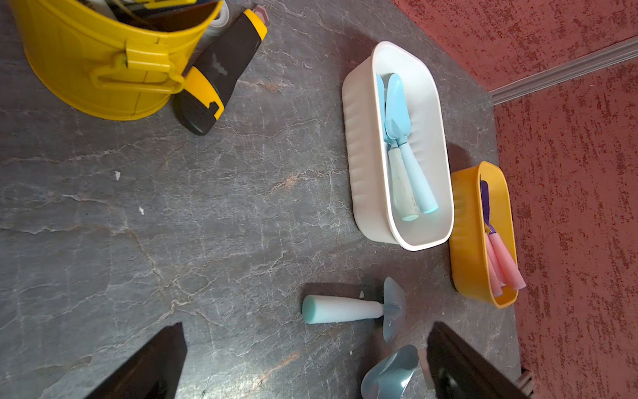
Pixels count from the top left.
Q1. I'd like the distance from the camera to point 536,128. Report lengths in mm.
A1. 772 mm

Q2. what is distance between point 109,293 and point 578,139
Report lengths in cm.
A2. 99.0 cm

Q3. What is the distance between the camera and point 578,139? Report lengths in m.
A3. 0.706 m

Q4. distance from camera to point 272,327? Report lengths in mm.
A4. 256 mm

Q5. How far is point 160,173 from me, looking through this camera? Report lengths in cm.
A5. 20.2 cm

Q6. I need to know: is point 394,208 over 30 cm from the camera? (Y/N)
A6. Y

